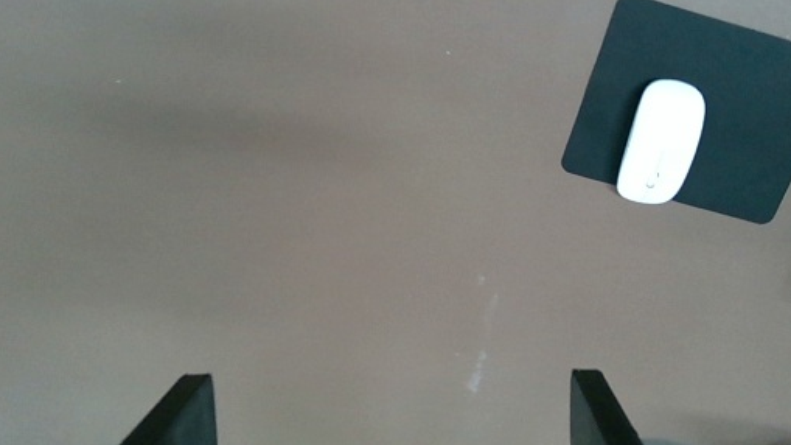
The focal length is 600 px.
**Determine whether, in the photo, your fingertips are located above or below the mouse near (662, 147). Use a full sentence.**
In the photo, the fingertips are below the mouse near (662, 147).

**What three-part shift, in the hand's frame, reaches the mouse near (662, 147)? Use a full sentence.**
Seen from the gripper's frame, the fingertips reach the mouse near (662, 147) by moving 20.6 cm to the right, 3.8 cm up and 35.6 cm forward.

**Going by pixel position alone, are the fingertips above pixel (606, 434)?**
Yes.

